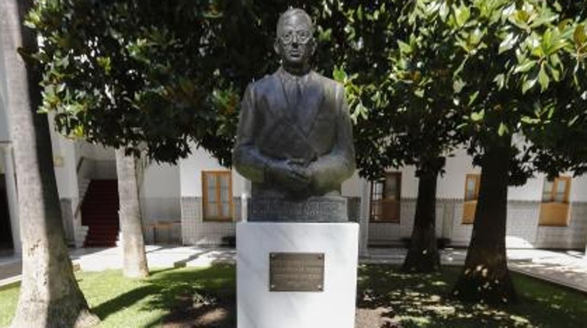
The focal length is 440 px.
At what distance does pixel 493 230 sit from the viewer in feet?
27.9

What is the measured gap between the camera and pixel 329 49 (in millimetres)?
5457

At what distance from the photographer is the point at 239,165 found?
367 centimetres

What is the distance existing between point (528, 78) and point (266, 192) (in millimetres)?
2277

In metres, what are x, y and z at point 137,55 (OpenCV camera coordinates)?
(-1.81, -1.26, 5.08)

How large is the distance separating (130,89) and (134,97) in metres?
0.30

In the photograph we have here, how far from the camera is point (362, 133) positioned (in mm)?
5734

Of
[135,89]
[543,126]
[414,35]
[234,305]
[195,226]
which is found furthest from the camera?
[195,226]

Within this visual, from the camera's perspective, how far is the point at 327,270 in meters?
3.65

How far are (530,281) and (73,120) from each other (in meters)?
11.0

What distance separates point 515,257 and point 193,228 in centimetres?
1115

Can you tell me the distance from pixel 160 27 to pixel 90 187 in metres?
15.4

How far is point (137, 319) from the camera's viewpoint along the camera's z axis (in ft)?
23.5

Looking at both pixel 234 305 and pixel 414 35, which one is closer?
pixel 414 35

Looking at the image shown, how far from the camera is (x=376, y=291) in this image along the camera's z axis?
9.39m

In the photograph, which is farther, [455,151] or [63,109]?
[455,151]

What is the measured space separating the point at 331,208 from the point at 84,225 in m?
15.4

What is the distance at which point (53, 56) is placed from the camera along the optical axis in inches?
212

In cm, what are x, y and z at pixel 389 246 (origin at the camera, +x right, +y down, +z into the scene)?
(348, 299, 1586)

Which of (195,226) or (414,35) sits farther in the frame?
(195,226)

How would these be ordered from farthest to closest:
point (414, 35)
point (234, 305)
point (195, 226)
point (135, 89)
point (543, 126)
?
point (195, 226)
point (234, 305)
point (135, 89)
point (414, 35)
point (543, 126)

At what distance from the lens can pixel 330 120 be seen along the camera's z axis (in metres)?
3.74

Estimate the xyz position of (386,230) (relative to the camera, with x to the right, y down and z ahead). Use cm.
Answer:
(341, 243, 1603)
